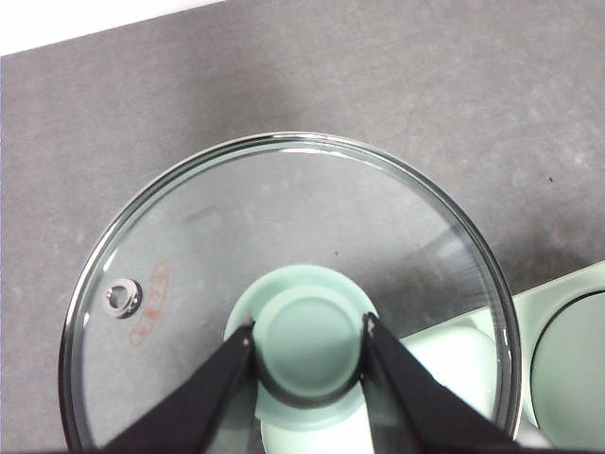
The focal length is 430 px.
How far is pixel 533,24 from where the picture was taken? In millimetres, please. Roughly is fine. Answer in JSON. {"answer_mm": 468}
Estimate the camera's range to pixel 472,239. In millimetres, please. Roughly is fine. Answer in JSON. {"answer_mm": 156}
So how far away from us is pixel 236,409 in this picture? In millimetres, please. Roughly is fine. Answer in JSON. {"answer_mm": 94}
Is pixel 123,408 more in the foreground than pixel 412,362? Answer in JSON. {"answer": false}
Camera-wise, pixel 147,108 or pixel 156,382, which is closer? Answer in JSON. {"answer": "pixel 156,382"}
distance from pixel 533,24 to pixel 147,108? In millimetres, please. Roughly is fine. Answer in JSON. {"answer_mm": 416}
